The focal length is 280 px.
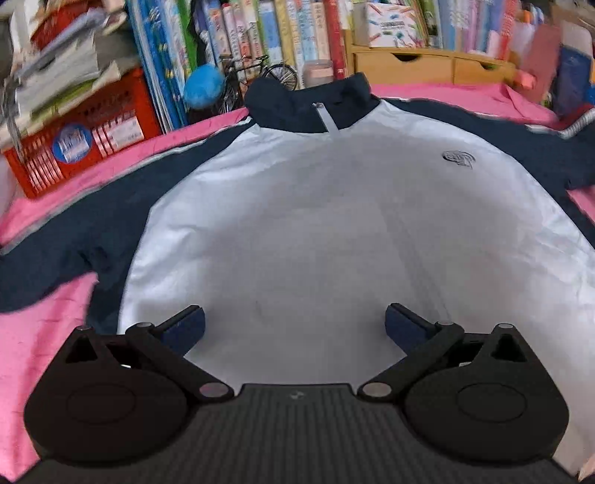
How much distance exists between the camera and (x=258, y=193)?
0.23 metres

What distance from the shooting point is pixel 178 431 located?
1.70 inches

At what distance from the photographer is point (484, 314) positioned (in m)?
0.13

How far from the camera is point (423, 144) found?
261 mm

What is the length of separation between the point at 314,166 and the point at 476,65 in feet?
1.75

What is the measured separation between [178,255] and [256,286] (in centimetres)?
6.7

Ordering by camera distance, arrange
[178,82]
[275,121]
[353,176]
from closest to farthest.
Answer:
[353,176] < [275,121] < [178,82]

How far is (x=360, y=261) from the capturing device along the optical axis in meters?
0.16

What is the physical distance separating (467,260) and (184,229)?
20.3cm

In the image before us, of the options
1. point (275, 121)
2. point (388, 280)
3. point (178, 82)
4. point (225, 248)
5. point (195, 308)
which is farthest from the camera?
point (178, 82)

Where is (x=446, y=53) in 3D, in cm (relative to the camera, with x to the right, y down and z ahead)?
(31.5, -39.8, 42.3)

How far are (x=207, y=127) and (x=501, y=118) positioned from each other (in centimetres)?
45.7

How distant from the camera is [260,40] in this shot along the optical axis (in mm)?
400

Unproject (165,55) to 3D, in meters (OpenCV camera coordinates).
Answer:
(-0.217, -0.309, 0.347)

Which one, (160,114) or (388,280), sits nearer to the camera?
(388,280)

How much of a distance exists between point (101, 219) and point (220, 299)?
0.18m

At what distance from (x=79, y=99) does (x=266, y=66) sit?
0.32m

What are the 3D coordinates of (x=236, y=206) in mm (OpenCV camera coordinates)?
(-48, -29, 220)

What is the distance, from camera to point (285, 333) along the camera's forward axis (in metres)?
0.14

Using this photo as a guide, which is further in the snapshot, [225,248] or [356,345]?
[225,248]

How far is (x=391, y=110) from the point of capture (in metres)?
0.31

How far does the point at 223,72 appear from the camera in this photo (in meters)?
0.41
